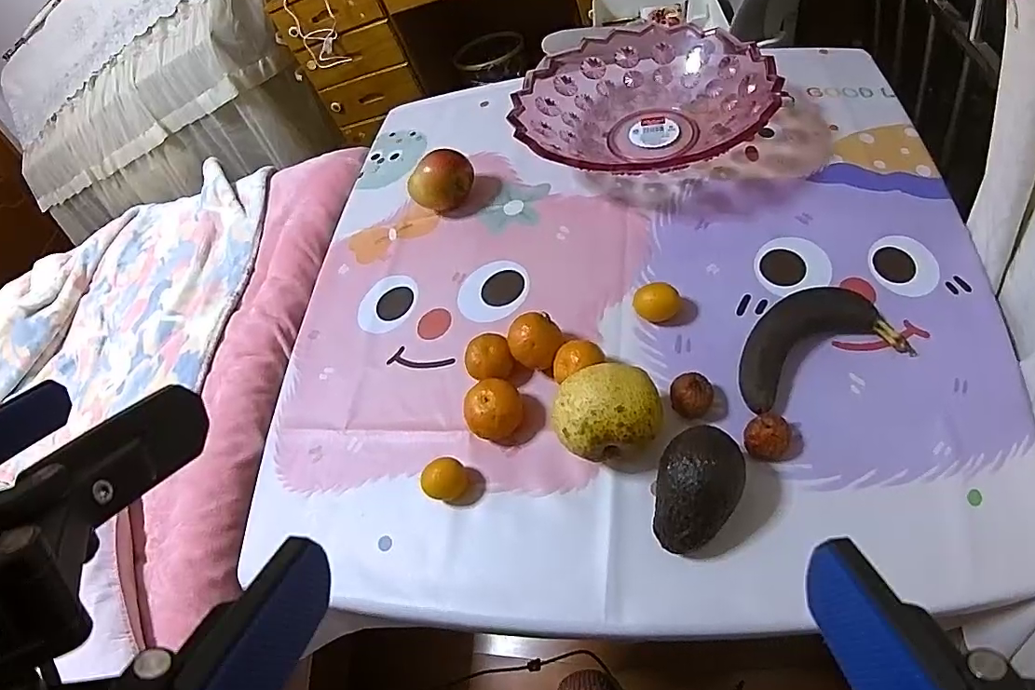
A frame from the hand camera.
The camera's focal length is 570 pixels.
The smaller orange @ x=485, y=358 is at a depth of 44.2 cm.
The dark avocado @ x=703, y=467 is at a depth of 33.7 cm.
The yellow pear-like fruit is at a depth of 35.9 cm.
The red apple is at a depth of 54.7 cm.
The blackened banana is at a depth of 39.9 cm.
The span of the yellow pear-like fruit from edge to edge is 7.3 cm.
